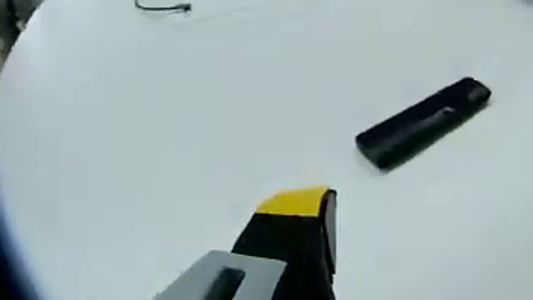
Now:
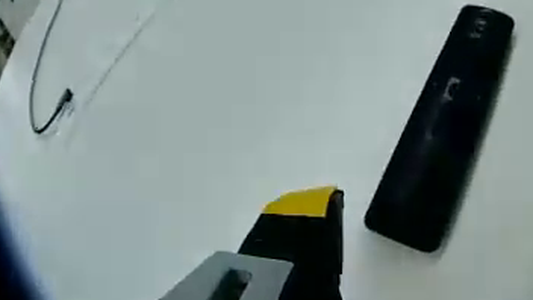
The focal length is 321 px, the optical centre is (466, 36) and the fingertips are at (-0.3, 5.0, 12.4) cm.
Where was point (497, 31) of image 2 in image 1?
[479, 94]
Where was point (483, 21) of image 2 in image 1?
[473, 87]
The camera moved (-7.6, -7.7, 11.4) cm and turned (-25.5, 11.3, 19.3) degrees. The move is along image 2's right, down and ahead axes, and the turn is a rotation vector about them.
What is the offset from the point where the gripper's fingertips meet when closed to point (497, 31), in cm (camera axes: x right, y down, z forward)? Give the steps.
Match in image 1: (479, 94)
Lens distortion: small
With the camera's turn undone = (479, 94) rotated by (25.5, -11.3, -19.3) degrees = (409, -46)
Shift in x = 409 - 497 = -88 px
Pixels from centre = 409 - 466 = -57 px
Depth = (focal length × move right - pixels from centre × move ahead) / shift = (321 × (-7.6) - (-57) × 11.4) / (-88) = (-2439.6 - (-649.8)) / (-88) = -1789.8 / (-88) = 20.3 cm
Right of the camera = (x - centre x) × depth / focal length = (497 - 466) × 20.3 / 321 = 2.0 cm
Down from the camera = (y - centre y) × depth / focal length = (31 - 36) × 20.3 / 321 = -0.3 cm
From the fingertips = (right, down, depth) - fingertips = (2.0, -0.3, 20.3) - (-0.3, 5.0, 12.4) = (2.3, -5.3, 7.9) cm
Between the fingers? no
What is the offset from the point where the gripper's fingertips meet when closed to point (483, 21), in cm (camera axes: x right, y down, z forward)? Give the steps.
Match in image 1: (473, 87)
Lens distortion: small
With the camera's turn undone = (473, 87) rotated by (25.5, -11.3, -19.3) degrees = (401, -51)
Shift in x = 401 - 483 = -82 px
Pixels from centre = 401 - 466 = -65 px
Depth = (focal length × move right - pixels from centre × move ahead) / shift = (321 × (-7.6) - (-65) × 11.4) / (-82) = (-2439.6 - (-741)) / (-82) = -1698.6 / (-82) = 20.7 cm
Right of the camera = (x - centre x) × depth / focal length = (483 - 466) × 20.7 / 321 = 1.1 cm
Down from the camera = (y - centre y) × depth / focal length = (21 - 36) × 20.7 / 321 = -1.0 cm
From the fingertips = (right, down, depth) - fingertips = (1.1, -1.0, 20.7) - (-0.3, 5.0, 12.4) = (1.4, -6.0, 8.3) cm
Between the fingers? no
